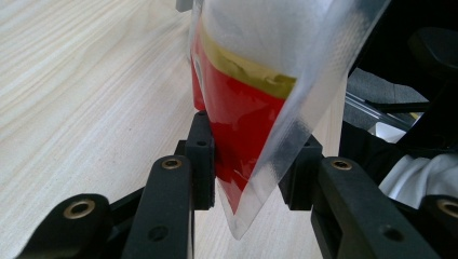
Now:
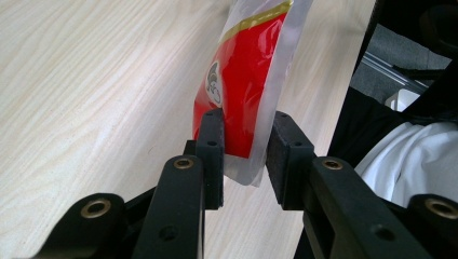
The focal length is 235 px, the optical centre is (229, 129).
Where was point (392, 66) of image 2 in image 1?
[364, 101]
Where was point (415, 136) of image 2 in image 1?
[426, 169]
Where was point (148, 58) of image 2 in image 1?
[78, 83]
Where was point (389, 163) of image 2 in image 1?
hidden
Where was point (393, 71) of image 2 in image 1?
[366, 106]
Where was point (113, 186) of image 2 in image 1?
out of view
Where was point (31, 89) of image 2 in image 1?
out of view
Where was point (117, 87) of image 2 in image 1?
[20, 123]
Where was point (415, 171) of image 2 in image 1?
hidden
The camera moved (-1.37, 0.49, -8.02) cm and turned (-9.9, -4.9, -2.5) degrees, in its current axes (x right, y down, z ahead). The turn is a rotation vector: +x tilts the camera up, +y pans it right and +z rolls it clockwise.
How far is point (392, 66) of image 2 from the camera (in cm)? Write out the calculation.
Same point in image 1: (364, 101)
Lens distortion: small
Without the rotation = (364, 101) rotated by (9.9, 4.9, 2.5) degrees = (400, 63)
Parallax in x = 400 - 392 = 8 px, too small to triangulate
Estimated depth ≈ 130.7 cm
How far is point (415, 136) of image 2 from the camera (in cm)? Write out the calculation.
Same point in image 1: (426, 169)
Lens distortion: small
Without the rotation = (426, 169) rotated by (9.9, 4.9, 2.5) degrees = (458, 139)
Parallax in x = 458 - 415 = 43 px
Pixels from centre = 458 - 229 = 229 px
Depth = (focal length × move right - pixels from centre × move ahead) / parallax = (235 × (-1.37) - 229 × (-8.02)) / 43 = (-321.95 - (-1836.58)) / 43 = 1514.63 / 43 = 35.2 cm
